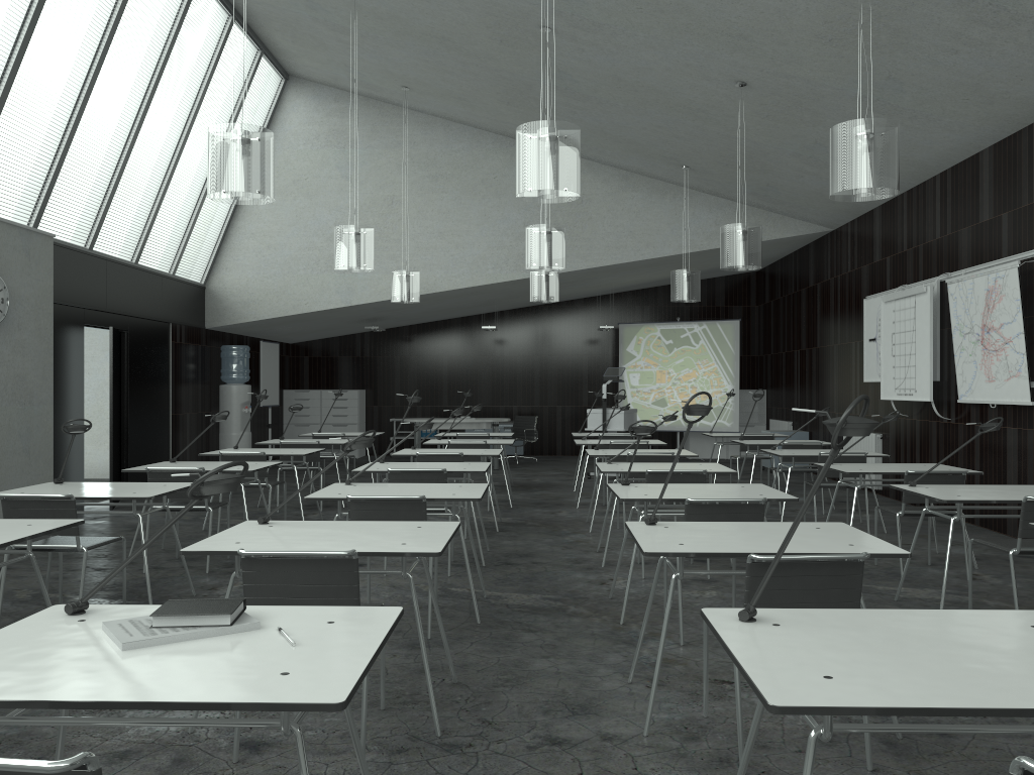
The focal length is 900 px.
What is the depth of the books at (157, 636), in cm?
205.9
